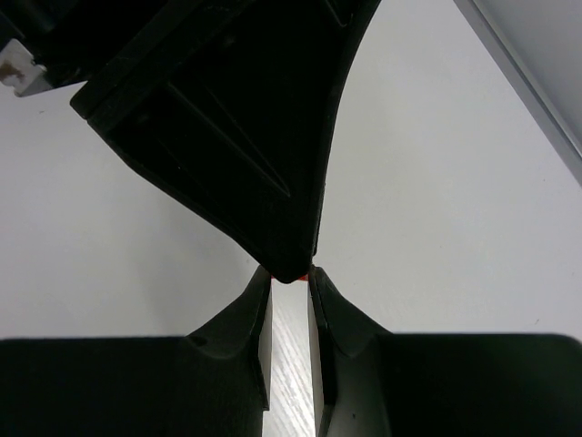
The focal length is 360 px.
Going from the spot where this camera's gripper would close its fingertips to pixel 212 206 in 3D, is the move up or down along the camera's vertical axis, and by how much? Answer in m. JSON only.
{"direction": "up", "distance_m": 0.026}

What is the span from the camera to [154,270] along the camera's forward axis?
1.038 ft

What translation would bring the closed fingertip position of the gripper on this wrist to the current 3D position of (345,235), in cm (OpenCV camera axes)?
(4.9, -1.0, 20.2)

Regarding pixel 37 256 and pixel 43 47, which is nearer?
pixel 43 47

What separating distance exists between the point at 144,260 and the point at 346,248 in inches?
7.37

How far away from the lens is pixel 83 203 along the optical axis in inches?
12.65

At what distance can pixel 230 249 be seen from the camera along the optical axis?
0.331 m

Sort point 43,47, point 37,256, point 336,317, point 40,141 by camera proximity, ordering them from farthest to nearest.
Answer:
point 40,141 → point 37,256 → point 336,317 → point 43,47

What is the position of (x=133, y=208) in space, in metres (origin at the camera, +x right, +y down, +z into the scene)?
(-0.151, -0.014, 0.327)

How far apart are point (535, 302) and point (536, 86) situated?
0.272 meters

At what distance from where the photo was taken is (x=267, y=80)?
0.291 feet

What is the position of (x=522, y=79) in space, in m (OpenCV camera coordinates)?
(0.280, -0.179, 0.441)

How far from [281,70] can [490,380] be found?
0.081 metres

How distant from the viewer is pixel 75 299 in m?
0.301

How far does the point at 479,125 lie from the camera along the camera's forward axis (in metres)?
0.407

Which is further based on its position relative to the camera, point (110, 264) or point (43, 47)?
point (110, 264)

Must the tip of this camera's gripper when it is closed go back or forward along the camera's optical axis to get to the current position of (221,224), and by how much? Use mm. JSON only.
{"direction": "back", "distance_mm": 48}

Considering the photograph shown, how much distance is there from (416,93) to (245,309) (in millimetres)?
383

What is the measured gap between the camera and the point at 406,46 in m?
0.419

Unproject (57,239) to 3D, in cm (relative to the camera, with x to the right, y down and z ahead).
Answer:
(-21.0, 1.5, 31.1)

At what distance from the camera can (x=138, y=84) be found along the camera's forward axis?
77 millimetres

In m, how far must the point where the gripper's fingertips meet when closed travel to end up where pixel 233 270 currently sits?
0.188

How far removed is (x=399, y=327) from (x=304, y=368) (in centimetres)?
9.8

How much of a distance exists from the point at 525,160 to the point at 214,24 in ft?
1.419

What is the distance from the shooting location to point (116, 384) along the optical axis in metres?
0.031

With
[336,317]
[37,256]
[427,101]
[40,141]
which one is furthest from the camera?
[427,101]

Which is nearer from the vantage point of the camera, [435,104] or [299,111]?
[299,111]
